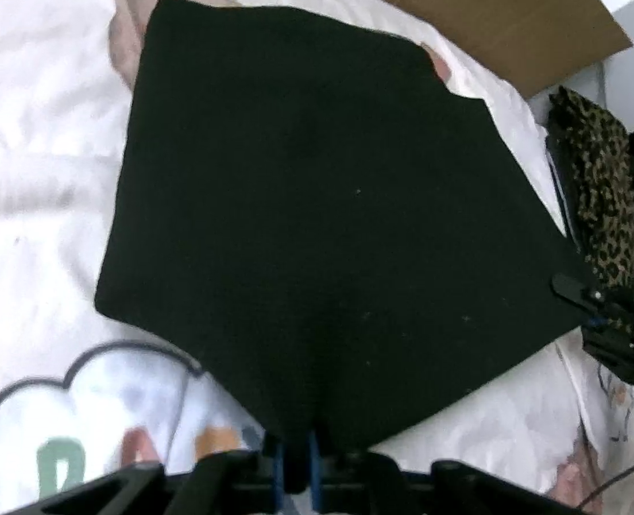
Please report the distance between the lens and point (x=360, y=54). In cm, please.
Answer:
The camera is 30.3 cm from point (x=360, y=54).
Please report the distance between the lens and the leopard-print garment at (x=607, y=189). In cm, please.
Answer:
The camera is 41.4 cm from the leopard-print garment at (x=607, y=189).
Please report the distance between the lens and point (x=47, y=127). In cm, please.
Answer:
The camera is 17.9 cm from point (x=47, y=127).
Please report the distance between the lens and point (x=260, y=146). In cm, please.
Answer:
The camera is 22.4 cm from point (x=260, y=146).
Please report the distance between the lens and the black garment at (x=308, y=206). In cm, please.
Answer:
The camera is 22.3 cm from the black garment at (x=308, y=206).
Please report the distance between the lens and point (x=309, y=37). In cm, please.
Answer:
The camera is 28.5 cm from point (x=309, y=37).
